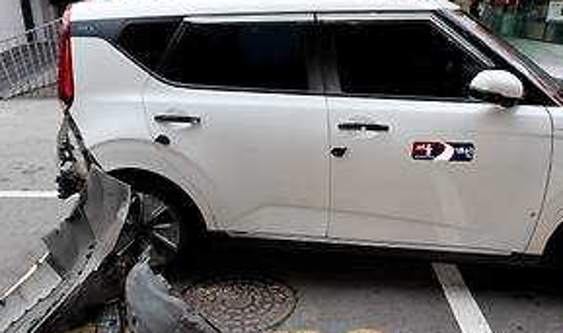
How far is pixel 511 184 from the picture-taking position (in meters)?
3.07

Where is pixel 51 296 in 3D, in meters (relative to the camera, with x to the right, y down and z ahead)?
(-1.30, 0.75, 2.94)

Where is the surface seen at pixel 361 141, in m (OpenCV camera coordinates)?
(0.49, -0.15, 3.14)

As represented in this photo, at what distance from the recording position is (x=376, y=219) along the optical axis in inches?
129

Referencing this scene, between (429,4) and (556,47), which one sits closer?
(429,4)

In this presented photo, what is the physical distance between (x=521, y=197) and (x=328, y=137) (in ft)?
3.98

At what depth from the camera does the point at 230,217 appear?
11.4 feet

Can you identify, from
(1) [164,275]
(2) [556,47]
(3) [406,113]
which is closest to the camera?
(3) [406,113]

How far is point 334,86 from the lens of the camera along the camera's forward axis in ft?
10.5

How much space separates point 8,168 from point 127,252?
358 cm

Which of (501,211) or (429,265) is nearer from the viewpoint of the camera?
(501,211)

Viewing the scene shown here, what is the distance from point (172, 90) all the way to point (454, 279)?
2.35m

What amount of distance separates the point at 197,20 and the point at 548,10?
1663 cm

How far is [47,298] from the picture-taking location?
2.93 m

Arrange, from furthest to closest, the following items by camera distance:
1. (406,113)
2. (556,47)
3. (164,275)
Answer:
(556,47) > (164,275) > (406,113)

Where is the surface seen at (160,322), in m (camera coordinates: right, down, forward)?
(-0.63, 0.83, 2.71)

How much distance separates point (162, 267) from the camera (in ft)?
12.2

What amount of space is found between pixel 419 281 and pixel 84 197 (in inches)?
92.7

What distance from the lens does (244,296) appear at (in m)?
3.47

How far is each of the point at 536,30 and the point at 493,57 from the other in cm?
1692

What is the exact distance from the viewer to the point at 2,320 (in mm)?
2799

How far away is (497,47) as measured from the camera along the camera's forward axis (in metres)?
3.17

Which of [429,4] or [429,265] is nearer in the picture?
[429,4]
